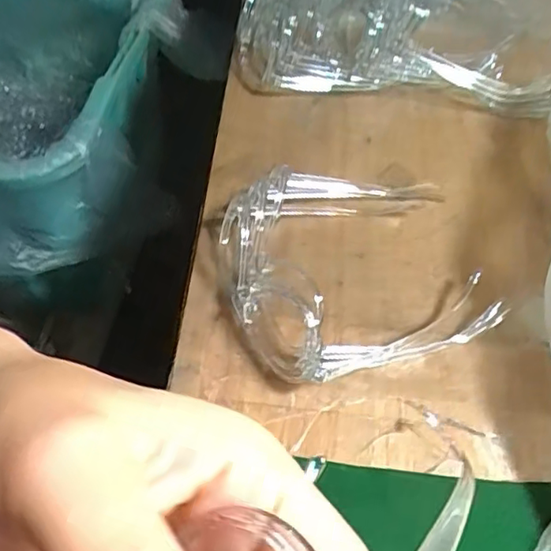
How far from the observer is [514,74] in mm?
532

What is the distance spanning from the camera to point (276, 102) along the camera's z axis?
491mm

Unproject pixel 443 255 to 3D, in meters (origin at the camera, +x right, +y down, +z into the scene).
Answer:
(0.116, -0.014, 0.406)

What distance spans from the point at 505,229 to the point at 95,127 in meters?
0.42

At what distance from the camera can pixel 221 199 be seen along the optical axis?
428 millimetres

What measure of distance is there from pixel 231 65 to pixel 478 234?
254 mm

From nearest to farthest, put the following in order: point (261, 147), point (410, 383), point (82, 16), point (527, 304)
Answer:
point (410, 383) < point (527, 304) < point (261, 147) < point (82, 16)

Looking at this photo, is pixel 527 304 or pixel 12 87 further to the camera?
pixel 12 87

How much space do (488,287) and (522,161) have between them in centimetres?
13.8

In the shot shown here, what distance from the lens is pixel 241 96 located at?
0.49 meters

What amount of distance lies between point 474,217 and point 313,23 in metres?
0.21

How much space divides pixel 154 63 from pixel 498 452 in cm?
70.4

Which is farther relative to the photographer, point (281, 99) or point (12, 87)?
point (12, 87)

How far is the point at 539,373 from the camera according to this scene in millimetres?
364

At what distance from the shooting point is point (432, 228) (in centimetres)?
42.1

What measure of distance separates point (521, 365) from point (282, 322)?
15.1 centimetres

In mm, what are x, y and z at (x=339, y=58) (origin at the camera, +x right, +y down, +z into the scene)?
(54, -184, 496)

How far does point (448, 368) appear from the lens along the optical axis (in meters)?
0.36

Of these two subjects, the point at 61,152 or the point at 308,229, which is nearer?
the point at 308,229

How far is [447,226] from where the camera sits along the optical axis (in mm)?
422

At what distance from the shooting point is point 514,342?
1.226ft

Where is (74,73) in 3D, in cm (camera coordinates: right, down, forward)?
(-29.7, -29.8, 86.7)

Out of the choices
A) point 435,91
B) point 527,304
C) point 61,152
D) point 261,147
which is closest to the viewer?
point 527,304
